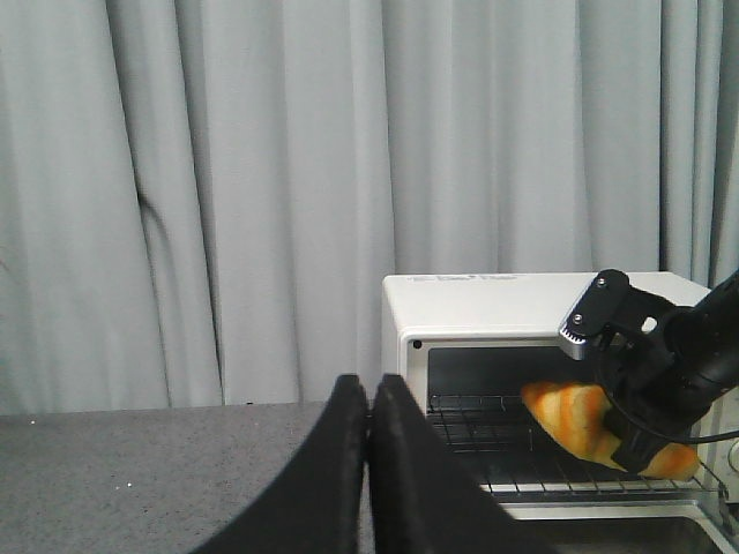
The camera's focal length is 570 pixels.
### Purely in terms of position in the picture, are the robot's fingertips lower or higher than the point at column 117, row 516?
Higher.

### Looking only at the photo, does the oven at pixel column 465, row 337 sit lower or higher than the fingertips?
Higher.

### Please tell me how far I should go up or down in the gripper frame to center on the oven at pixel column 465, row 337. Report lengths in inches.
Down 6.7 in.

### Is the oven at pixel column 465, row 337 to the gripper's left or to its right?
Right.

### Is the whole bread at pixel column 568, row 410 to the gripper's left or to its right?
Right.

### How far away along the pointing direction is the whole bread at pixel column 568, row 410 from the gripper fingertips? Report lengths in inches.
13.1 in.

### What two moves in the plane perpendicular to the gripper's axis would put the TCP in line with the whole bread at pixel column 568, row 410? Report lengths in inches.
Right 7.2 in, down 9.4 in.

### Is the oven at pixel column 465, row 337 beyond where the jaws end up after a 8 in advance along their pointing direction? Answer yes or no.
Yes.

